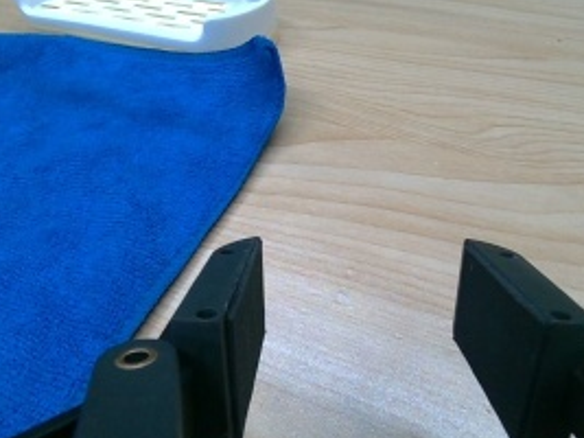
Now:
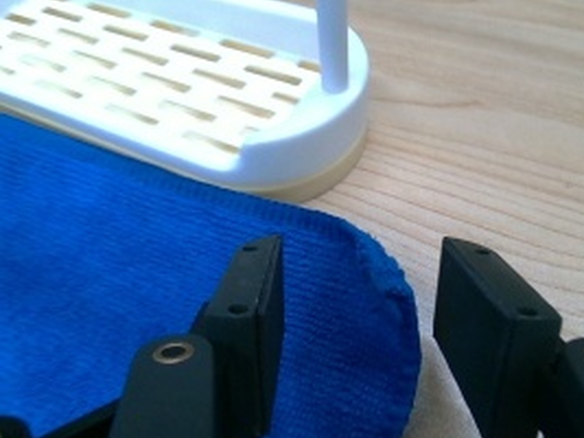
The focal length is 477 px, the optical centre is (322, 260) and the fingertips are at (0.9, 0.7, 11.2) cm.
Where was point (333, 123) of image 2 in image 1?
[256, 12]
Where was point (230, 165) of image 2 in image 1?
[198, 36]
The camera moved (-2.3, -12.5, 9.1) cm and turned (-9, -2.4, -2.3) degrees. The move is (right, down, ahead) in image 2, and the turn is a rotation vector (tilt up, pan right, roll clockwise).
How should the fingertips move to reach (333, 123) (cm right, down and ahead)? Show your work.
Same point in image 1: (256, 12)
Lens distortion: small
Corrected for the turn = (256, 12) rotated by (9, 2.4, 2.3) degrees = (283, -93)
Parallax in y = -93 − 123 = -216 px
Pixels from centre = -93 − 260 = -353 px
Depth = (focal length × move down − pixels from centre × move ahead) ÷ parallax = (477 × (-12.5) − (-353) × 9.1) ÷ (-216) = (-5962.5 − (-3212.3)) ÷ (-216) = -2750.2 ÷ (-216) = 12.7 cm
Right of the camera = (x − centre x) × depth ÷ focal length = (333 − 322) × 12.7 ÷ 477 = 0.3 cm
Down from the camera = (y − centre y) × depth ÷ focal length = (123 − 260) × 12.7 ÷ 477 = -3.6 cm
Offset = (right, down, depth) − fingertips = (0.3, -3.6, 12.7) − (0.9, 0.7, 11.2) = (-0.6, -4.3, 1.5) cm
Between the fingers? no
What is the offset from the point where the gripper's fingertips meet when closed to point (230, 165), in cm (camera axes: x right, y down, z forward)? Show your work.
Same point in image 1: (198, 36)
Lens distortion: small
Corrected for the turn = (198, 36) rotated by (9, 2.4, 2.3) degrees = (220, -66)
Parallax in y = -66 − 165 = -231 px
Pixels from centre = -66 − 260 = -326 px
Depth = (focal length × move down − pixels from centre × move ahead) ÷ parallax = (477 × (-12.5) − (-326) × 9.1) ÷ (-231) = (-5962.5 − (-2966.6)) ÷ (-231) = -2995.9 ÷ (-231) = 13.0 cm
Right of the camera = (x − centre x) × depth ÷ focal length = (230 − 322) × 13.0 ÷ 477 = -2.5 cm
Down from the camera = (y − centre y) × depth ÷ focal length = (165 − 260) × 13.0 ÷ 477 = -2.6 cm
Offset = (right, down, depth) − fingertips = (-2.5, -2.6, 13.0) − (0.9, 0.7, 11.2) = (-3.4, -3.3, 1.8) cm
Between the fingers? no
